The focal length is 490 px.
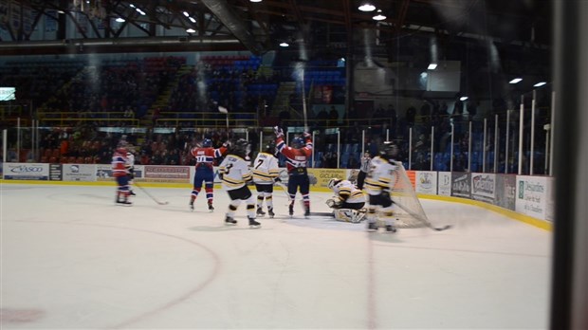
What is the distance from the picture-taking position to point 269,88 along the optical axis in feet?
56.4

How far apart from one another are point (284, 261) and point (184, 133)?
453 inches

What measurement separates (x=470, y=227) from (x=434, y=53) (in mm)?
3235

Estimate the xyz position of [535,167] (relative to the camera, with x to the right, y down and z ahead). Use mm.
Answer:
(3449, 34, 6957)

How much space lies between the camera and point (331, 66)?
11820 mm

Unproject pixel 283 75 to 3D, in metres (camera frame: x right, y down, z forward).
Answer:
(-0.38, -3.11, 16.89)

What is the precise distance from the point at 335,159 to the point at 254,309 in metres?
11.3

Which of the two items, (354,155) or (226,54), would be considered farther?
(226,54)

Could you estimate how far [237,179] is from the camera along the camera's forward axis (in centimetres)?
670

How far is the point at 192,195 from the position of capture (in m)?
9.12

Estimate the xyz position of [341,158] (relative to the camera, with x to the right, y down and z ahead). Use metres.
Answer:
(1.38, -0.18, 14.00)

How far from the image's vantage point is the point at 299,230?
6.79m

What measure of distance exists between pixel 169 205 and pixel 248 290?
7.00 metres

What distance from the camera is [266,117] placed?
53.0 feet

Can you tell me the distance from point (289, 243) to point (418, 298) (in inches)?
101

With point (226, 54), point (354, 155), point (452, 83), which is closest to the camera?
point (452, 83)

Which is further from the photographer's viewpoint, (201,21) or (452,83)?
(201,21)

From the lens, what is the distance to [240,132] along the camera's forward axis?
1513 centimetres

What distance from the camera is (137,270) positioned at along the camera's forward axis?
4.09 metres

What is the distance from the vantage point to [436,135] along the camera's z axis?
37.7 ft

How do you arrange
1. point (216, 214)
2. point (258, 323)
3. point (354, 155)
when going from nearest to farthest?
point (258, 323) < point (216, 214) < point (354, 155)

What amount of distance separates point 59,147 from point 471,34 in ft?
49.6
